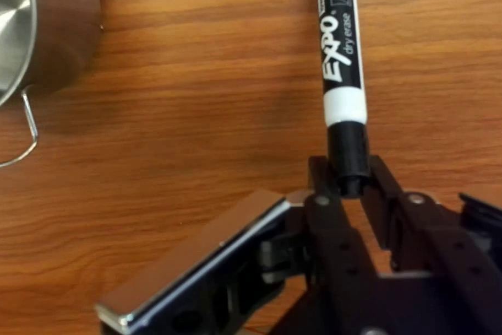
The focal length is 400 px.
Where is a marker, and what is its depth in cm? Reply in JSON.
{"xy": [340, 46], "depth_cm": 16.8}
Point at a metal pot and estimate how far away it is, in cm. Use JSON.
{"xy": [15, 31], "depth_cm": 21.4}
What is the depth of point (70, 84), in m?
0.221
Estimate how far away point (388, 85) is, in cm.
22.7
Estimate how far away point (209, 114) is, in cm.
22.9
